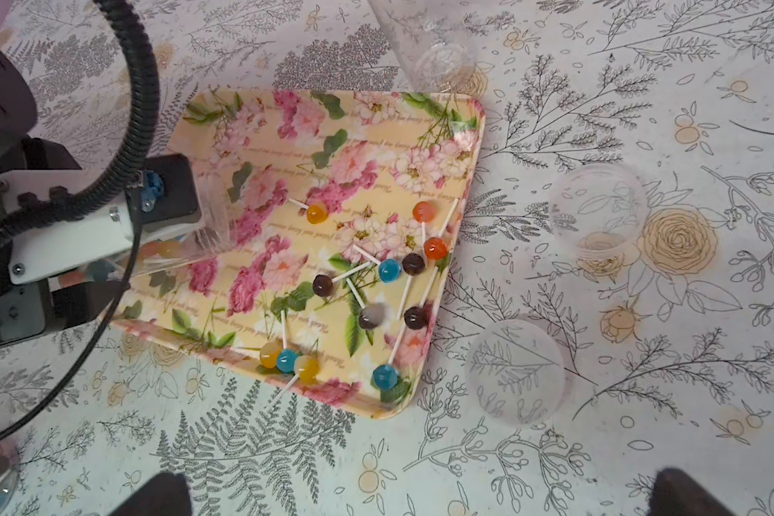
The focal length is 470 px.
The flowered tray at pixel x=355, y=151 stays where it is. Does the lid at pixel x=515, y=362 need to be moved left or right to reach it?
Left.
The lid stays where it is. Does the flowered tray at pixel x=355, y=151 need to move up or down in the image to get there?
Down.
Moving forward 200 mm, would the gripper's fingertips stop short of the flowered tray at pixel x=355, y=151?
Yes.
